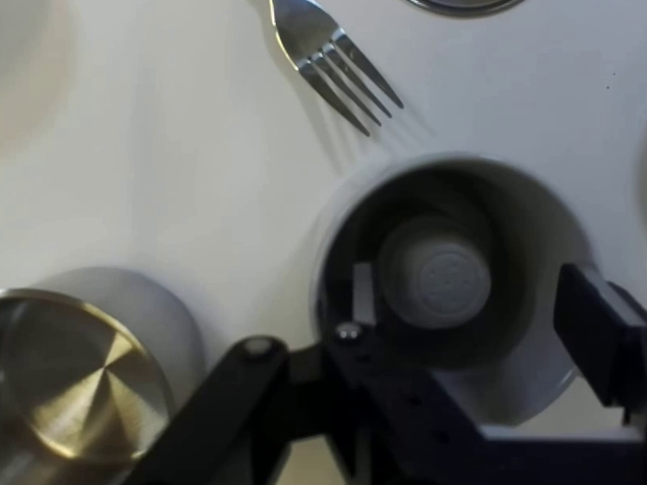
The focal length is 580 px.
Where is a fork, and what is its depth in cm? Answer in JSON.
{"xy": [315, 42], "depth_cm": 24.0}
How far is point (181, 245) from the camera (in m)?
0.250
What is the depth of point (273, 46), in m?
0.242
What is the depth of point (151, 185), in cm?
24.7
